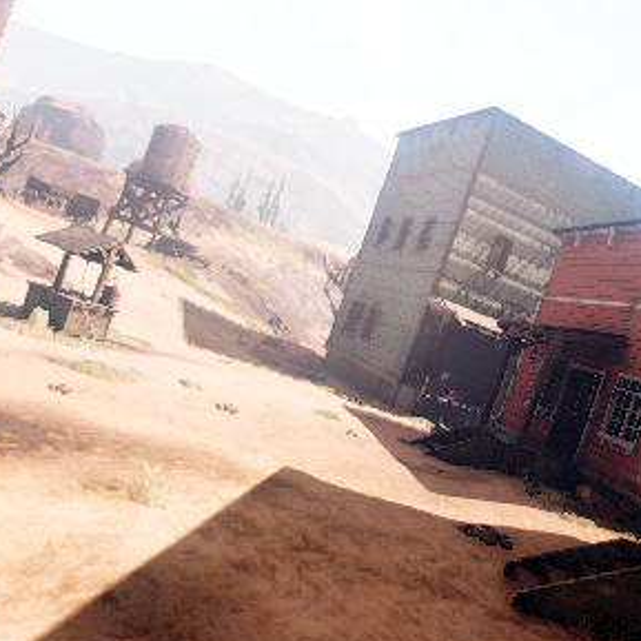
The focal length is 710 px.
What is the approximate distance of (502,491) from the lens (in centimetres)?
1328

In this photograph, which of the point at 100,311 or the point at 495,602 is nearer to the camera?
the point at 495,602

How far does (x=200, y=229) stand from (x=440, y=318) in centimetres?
3073

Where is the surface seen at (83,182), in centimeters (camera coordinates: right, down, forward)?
(-1641, -973, 5243)

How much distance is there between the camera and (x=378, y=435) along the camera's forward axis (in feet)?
53.9

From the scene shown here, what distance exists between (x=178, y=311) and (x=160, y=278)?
21.1ft

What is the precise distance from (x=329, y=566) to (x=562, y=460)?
425 inches

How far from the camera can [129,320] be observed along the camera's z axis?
22.7 meters

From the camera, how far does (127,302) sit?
24736mm

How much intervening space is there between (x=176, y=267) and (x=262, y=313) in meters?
5.71

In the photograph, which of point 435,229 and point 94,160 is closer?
point 435,229

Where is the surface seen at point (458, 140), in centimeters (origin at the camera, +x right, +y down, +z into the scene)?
(534, -682, 2648)

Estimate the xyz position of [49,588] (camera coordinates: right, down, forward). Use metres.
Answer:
(-1.78, 1.80, 5.02)

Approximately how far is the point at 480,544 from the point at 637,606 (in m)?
2.75

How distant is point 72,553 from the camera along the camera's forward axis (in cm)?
557

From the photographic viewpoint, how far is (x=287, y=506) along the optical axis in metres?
8.55

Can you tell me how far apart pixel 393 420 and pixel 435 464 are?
597cm

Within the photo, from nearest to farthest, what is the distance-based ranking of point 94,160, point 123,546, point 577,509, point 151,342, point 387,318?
1. point 123,546
2. point 577,509
3. point 151,342
4. point 387,318
5. point 94,160

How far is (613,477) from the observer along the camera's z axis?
1484cm

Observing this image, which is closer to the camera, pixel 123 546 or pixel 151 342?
pixel 123 546

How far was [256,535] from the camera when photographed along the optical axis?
23.7 ft

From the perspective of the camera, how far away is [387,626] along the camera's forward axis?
19.9 ft

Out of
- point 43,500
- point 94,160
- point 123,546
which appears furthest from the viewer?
point 94,160
